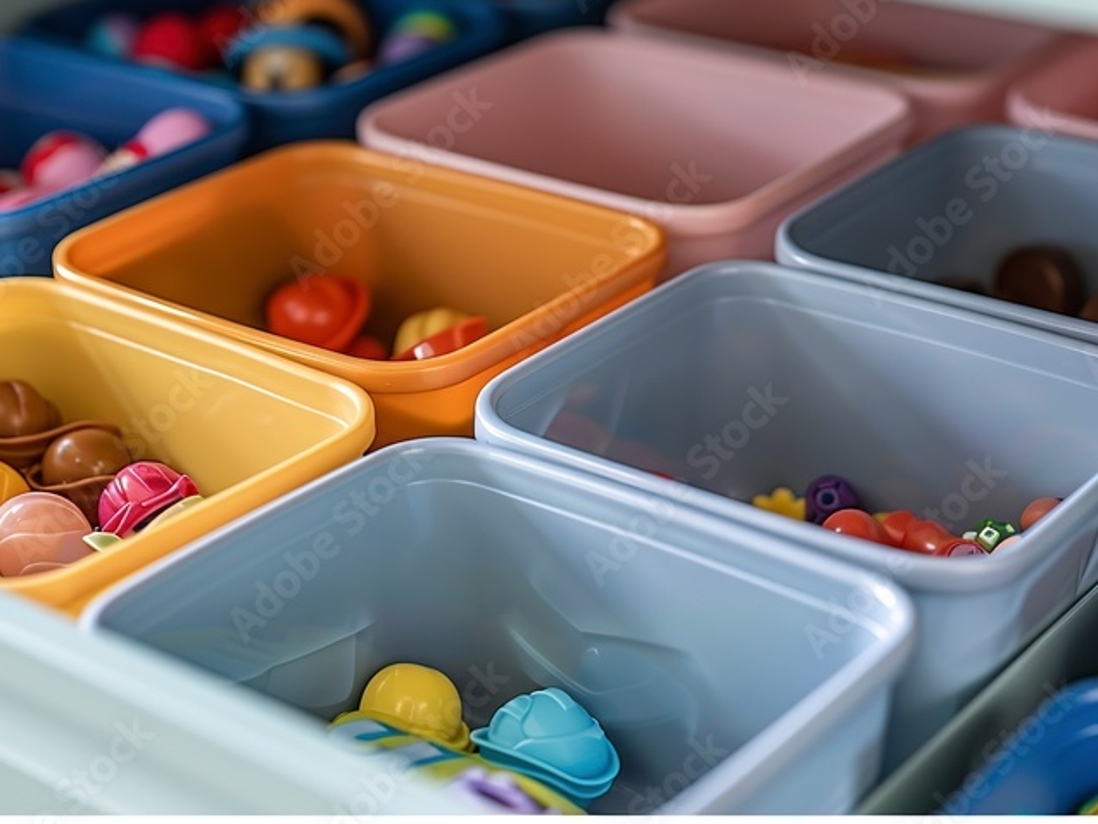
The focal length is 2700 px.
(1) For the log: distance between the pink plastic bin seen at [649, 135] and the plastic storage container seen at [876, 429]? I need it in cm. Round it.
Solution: I get 19 centimetres.
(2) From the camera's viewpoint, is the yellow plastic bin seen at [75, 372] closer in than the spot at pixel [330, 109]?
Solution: Yes.
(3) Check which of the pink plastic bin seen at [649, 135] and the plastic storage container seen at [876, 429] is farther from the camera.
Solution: Looks like the pink plastic bin.
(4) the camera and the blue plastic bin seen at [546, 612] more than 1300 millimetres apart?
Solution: No.
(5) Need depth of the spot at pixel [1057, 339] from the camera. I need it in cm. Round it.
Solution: Depth: 71 centimetres.
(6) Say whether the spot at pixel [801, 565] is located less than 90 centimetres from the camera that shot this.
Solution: Yes.
